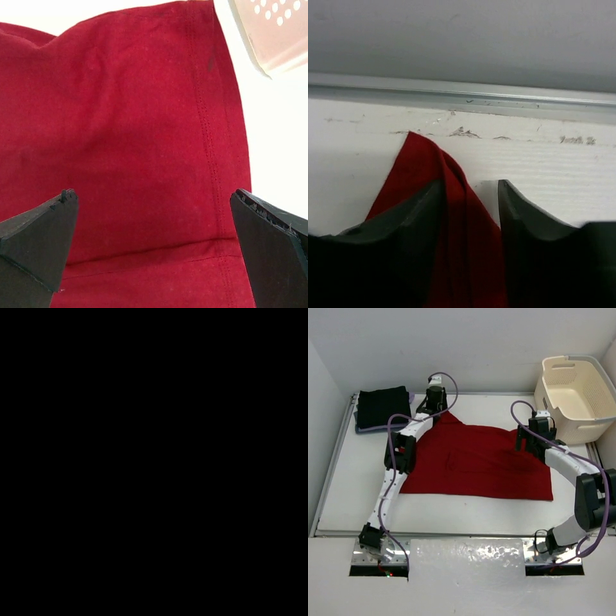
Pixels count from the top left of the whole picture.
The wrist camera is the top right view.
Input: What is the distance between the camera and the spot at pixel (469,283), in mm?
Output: 134 mm.
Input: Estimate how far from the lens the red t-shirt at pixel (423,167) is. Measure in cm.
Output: 15.7 cm.
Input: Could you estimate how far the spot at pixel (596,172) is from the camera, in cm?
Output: 16.3 cm.
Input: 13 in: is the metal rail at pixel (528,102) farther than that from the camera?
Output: No.
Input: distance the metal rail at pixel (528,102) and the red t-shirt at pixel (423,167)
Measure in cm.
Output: 9.7 cm.
